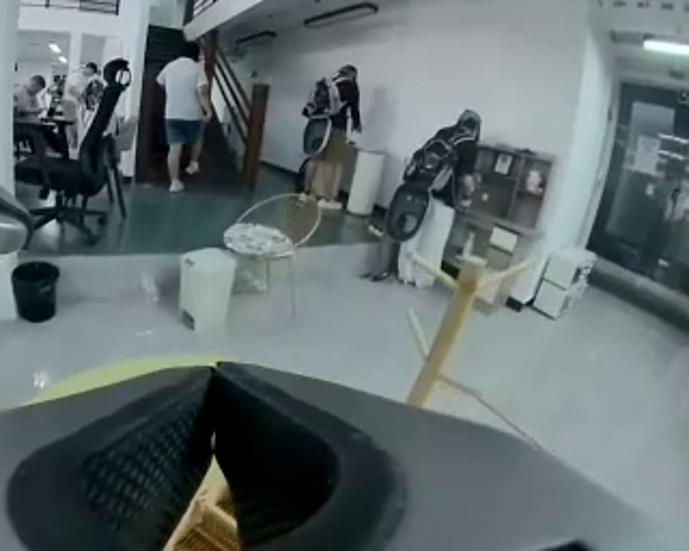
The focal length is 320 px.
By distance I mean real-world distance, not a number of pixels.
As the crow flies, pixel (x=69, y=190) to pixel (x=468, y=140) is 9 ft.
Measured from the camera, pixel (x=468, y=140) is 8 ft away.
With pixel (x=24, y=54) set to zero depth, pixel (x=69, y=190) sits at -7 ft.
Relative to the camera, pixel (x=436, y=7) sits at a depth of 9 ft.
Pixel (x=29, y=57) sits 11 ft from the camera.
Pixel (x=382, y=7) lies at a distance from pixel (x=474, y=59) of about 5 ft.
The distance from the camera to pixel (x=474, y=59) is 9 ft.
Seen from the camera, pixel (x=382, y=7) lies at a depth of 11 ft.
